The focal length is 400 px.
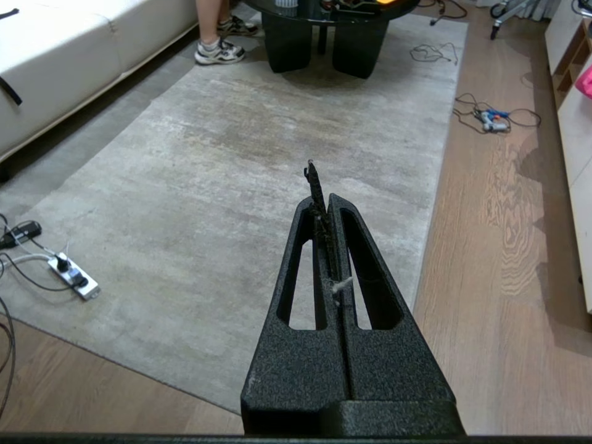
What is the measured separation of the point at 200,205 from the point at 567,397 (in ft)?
4.343

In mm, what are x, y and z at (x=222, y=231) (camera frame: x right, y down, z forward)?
(-266, 36, 1461)

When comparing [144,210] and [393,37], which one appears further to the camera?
[393,37]

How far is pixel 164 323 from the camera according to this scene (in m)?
1.209

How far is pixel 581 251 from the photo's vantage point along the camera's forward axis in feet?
4.260

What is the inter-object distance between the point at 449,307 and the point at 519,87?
64.01 inches

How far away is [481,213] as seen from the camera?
1579 millimetres

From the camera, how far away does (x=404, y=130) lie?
1.934 m

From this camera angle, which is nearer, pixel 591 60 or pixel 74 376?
pixel 74 376

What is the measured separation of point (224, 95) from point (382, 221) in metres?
1.094

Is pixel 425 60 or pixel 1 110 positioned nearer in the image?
pixel 1 110

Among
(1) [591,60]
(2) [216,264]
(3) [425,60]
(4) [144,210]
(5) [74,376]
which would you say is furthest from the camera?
(3) [425,60]

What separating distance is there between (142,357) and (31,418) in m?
0.301

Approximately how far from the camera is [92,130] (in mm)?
1830

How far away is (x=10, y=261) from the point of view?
1.334 m

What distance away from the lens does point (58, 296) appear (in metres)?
1.252

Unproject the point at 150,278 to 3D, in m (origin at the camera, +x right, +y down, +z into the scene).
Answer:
(-0.479, 0.187, 1.314)

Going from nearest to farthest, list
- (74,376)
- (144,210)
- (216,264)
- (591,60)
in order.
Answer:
(74,376), (216,264), (144,210), (591,60)

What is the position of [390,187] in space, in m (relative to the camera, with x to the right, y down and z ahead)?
(0.385, -0.139, 1.649)

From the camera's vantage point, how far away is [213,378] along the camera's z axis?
1103mm

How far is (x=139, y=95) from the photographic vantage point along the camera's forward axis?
2042mm

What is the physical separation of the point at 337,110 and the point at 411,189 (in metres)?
0.620

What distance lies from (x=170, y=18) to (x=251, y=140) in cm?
87.2
